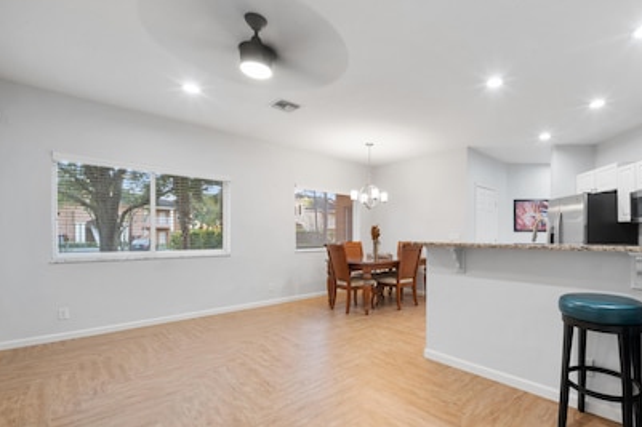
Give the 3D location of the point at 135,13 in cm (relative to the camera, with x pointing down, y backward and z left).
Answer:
(-133, -269, 115)

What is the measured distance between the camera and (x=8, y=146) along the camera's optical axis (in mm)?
4027

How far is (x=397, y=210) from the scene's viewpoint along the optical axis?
6246 mm

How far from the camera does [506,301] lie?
6.86 ft

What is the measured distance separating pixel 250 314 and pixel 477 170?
4.31 m

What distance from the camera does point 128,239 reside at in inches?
180

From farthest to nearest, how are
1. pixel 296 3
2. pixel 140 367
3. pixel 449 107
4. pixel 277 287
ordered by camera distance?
pixel 277 287, pixel 449 107, pixel 140 367, pixel 296 3

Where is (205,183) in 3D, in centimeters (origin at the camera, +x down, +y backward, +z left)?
(-39, -512, 143)

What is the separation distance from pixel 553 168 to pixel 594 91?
2.14 metres

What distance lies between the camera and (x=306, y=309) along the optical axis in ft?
16.3

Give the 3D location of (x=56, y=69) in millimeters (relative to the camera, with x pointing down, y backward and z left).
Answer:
(-1253, -3701, 2204)

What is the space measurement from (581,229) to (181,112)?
15.3 feet

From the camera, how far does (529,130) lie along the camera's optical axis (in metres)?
4.17

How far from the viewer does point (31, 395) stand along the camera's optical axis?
272cm

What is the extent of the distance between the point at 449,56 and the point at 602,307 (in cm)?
224

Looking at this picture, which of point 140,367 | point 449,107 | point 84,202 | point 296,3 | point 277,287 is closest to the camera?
point 296,3

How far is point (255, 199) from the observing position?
5437 millimetres

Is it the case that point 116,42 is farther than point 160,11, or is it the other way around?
point 116,42

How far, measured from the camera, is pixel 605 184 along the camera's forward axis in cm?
351

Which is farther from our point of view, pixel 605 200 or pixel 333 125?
pixel 333 125

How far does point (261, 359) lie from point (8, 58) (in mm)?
3301

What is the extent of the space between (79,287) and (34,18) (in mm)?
2545
